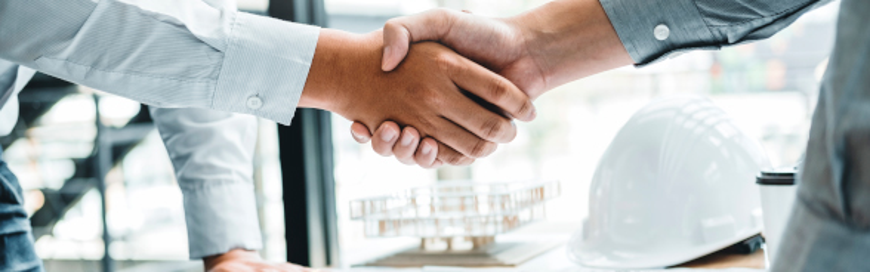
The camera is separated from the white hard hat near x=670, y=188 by 99.2 centimeters.
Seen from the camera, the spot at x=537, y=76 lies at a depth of 111.3 centimeters.
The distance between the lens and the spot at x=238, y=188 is 121.1 centimeters.
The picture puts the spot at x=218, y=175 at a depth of 119.0 centimeters.
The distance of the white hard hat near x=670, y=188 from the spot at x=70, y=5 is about 65.3 centimeters.
